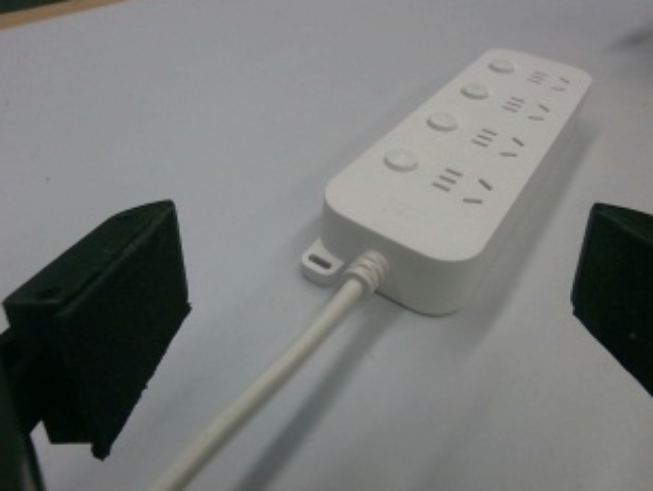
Figure out the depth difference between the spot at pixel 132,191 and the closer spot at pixel 60,475
In cm, please. Just the number.
Answer:
9.7
How far is the spot at pixel 356,68 to the spot at pixel 60,475? In cm, please. Just the number.
Answer:
30.3
Which one is farther, camera-wise: the spot at pixel 334,278 or the spot at pixel 620,202?
Answer:
spot at pixel 620,202
